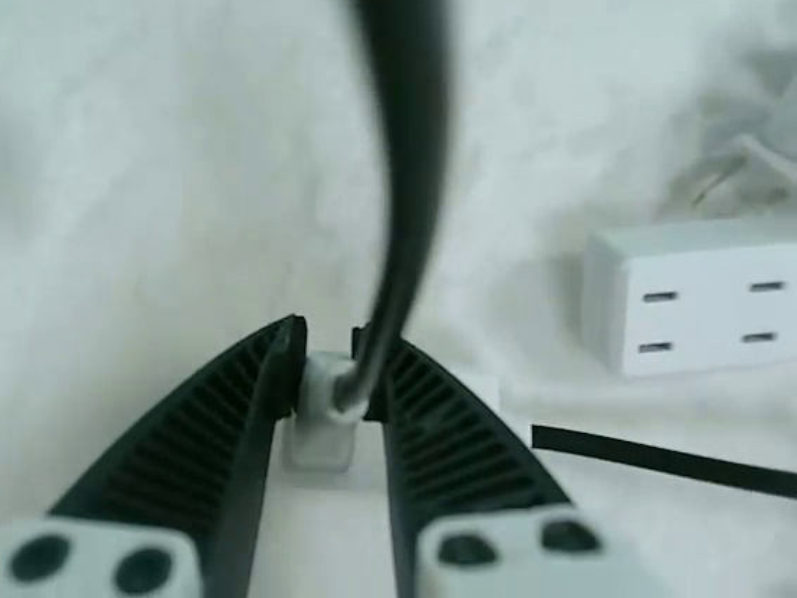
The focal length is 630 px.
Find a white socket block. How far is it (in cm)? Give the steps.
Pixel: (680, 296)
Edges: (684, 223), (696, 368)
Size in the image = √((696 - 684)² + (368 - 223)²) = 145 px
Real size ≈ 3.1 cm
Distance = focal length × real size / size in the image = 630 × 3.1 / 145 = 13.5 cm
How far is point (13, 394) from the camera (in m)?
0.166
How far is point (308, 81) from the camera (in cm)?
18.6
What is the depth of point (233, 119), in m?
0.185
